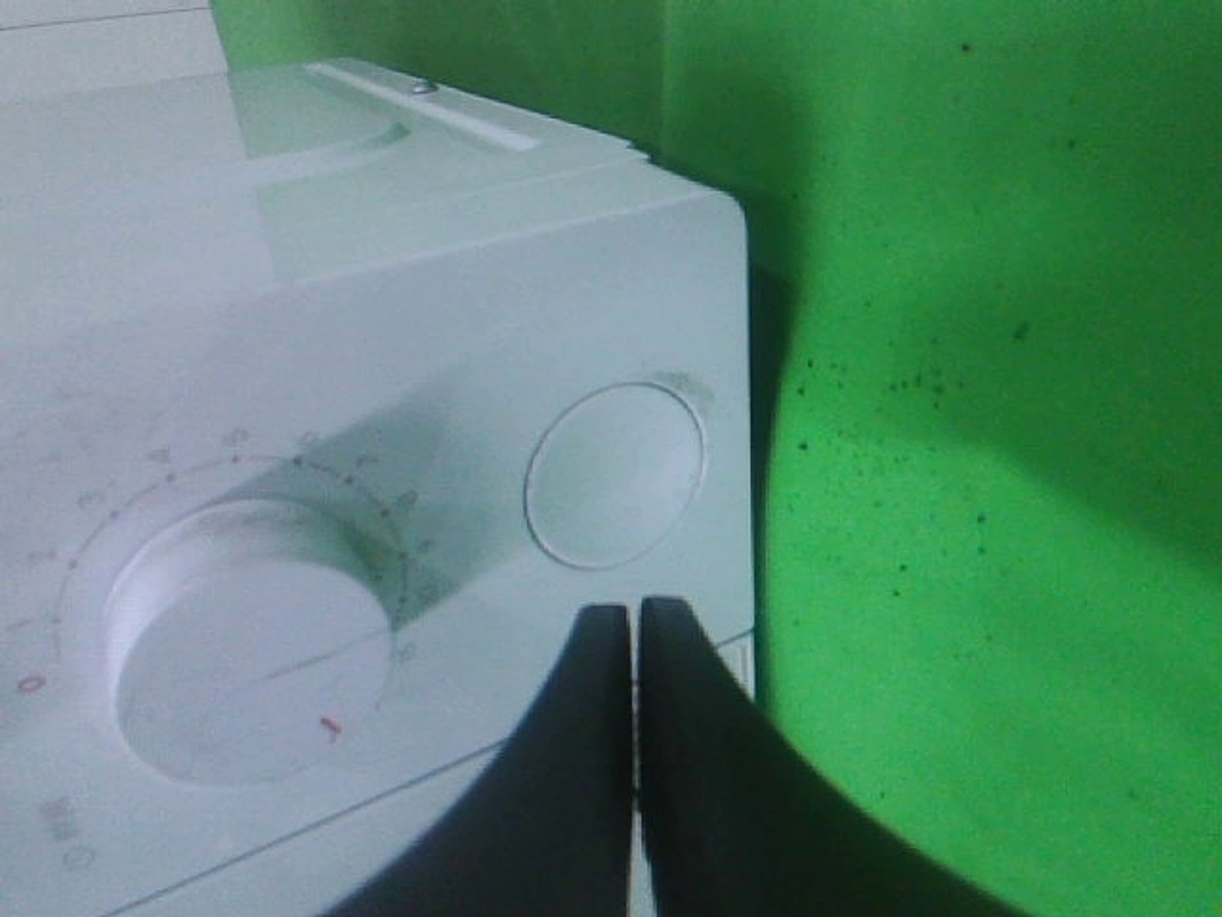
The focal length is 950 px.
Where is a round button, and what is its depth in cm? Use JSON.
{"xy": [617, 467], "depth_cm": 16.1}
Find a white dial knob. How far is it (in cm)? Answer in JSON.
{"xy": [249, 654], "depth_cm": 12.8}
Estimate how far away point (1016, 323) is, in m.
0.13
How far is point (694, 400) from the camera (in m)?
0.16
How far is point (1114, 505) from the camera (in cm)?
12.5
